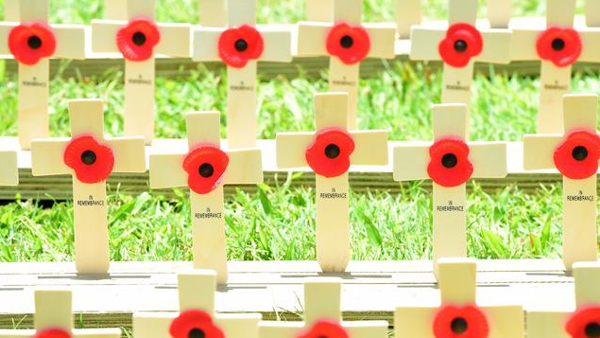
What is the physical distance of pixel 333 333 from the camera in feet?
9.23

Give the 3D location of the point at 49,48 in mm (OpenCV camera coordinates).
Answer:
(-769, -369, 4082)

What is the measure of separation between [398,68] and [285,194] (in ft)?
3.62

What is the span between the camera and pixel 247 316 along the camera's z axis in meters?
2.91

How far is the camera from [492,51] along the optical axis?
164 inches

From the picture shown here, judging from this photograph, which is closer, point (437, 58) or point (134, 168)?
point (134, 168)

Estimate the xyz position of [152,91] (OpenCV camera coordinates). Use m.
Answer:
(-0.46, -0.24, 4.19)

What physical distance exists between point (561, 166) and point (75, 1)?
312 centimetres

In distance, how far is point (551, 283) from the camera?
11.1 feet

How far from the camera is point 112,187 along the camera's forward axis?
4.16 m

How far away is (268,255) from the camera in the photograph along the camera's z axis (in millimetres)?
3752

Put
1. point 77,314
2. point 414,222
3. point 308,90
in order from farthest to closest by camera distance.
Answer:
point 308,90
point 414,222
point 77,314

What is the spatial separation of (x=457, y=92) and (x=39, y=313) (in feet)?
5.86

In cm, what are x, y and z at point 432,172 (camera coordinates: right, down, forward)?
(33, 1, 330)

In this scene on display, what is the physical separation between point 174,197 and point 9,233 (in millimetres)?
521

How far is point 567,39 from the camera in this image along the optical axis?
4134 mm

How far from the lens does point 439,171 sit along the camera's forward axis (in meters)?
3.29

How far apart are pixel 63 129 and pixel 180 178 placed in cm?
153

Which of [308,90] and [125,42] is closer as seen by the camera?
[125,42]

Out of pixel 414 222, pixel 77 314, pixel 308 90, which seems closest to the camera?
pixel 77 314

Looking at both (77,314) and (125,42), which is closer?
(77,314)

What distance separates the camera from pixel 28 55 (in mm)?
4078

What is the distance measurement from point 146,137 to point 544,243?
4.29 ft
